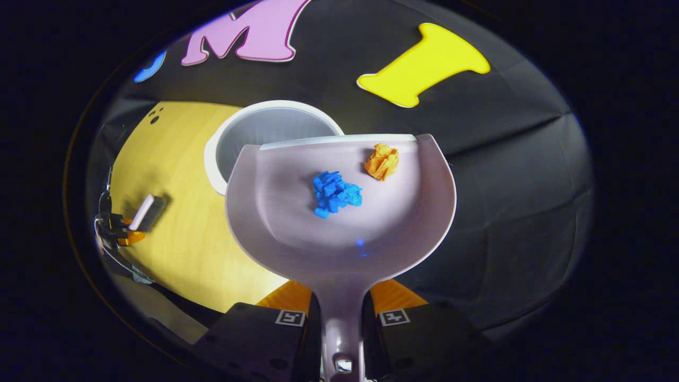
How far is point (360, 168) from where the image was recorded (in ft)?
0.554

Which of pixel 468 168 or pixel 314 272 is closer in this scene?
pixel 314 272

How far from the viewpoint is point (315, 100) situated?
0.396 metres

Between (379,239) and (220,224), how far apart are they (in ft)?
1.399

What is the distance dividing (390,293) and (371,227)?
7.8cm

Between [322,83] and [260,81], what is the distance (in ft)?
0.598

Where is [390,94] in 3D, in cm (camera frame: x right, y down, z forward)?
(11.5, -26.3, 31.6)

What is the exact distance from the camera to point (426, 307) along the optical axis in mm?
61

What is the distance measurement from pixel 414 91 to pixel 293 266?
1.360 feet

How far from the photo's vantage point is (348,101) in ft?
1.248

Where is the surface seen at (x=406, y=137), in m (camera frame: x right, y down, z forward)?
(0.074, -0.074, 0.171)

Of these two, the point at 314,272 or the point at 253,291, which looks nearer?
the point at 314,272

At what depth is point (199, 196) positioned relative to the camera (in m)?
0.360

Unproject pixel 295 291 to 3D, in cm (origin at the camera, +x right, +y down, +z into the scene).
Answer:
(-3.0, 7.2, 9.4)

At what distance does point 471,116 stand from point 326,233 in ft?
1.515

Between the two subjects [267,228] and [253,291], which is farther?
[253,291]

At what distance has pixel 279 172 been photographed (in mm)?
172

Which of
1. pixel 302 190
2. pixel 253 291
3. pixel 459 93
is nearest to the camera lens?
pixel 302 190

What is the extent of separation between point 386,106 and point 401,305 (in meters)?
0.446

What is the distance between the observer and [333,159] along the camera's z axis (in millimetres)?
171

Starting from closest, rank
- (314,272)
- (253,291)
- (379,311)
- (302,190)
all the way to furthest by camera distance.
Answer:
(379,311) < (314,272) < (302,190) < (253,291)

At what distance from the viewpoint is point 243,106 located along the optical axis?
46.0 cm

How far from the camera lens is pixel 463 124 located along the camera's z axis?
1.093ft
